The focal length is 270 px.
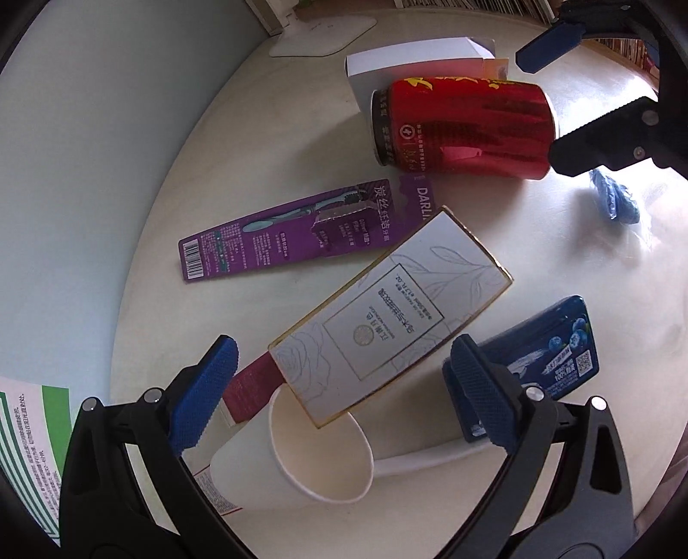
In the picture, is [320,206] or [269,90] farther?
[269,90]

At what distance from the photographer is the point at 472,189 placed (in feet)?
0.518

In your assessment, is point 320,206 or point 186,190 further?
point 186,190

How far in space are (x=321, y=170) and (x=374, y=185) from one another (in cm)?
6.3

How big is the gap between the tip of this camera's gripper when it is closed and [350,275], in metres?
0.051

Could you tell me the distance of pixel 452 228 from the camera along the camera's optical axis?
0.109 m

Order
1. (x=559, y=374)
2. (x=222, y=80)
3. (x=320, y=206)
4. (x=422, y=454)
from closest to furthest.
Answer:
(x=559, y=374), (x=422, y=454), (x=320, y=206), (x=222, y=80)

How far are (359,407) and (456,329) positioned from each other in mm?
85

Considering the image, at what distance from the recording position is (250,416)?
0.140 meters

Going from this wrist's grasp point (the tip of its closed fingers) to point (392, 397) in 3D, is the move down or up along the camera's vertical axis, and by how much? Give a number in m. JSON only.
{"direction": "down", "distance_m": 0.041}

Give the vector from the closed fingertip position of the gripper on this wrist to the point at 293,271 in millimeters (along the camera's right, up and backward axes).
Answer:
(-36, 34, -55)

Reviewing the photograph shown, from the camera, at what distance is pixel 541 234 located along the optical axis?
13.5 cm

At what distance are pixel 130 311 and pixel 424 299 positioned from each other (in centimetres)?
34.3

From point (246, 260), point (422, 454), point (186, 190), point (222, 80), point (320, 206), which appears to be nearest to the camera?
point (422, 454)

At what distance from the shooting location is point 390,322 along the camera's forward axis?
0.353 feet

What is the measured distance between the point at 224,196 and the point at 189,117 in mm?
208

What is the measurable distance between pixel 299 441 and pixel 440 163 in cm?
16.4

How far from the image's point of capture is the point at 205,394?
0.253 ft

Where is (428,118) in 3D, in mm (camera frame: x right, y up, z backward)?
(43, 80, -118)

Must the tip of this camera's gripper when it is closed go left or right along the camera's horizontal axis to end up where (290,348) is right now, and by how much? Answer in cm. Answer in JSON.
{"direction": "left", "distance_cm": 2.5}

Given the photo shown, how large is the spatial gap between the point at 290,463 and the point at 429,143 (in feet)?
0.552

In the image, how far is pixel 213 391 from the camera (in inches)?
3.28

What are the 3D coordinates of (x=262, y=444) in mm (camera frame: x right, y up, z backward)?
(-36, -76, -94)

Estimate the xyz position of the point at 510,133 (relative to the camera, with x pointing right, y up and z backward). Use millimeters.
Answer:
(87, 72, -106)

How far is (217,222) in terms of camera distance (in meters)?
0.227

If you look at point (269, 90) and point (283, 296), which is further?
point (269, 90)

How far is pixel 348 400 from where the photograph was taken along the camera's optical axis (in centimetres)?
10.5
